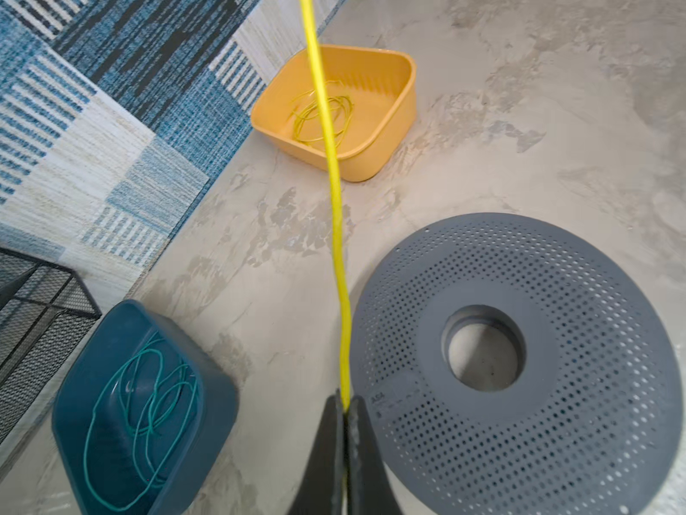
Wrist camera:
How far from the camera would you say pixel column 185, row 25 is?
45.4 centimeters
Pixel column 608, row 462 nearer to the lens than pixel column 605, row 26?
yes
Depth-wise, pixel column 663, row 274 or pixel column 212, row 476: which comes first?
pixel column 663, row 274
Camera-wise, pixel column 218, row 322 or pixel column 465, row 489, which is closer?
pixel column 465, row 489
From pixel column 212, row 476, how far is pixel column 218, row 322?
16.2 centimeters
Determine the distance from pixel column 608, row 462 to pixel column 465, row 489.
7.8 centimeters
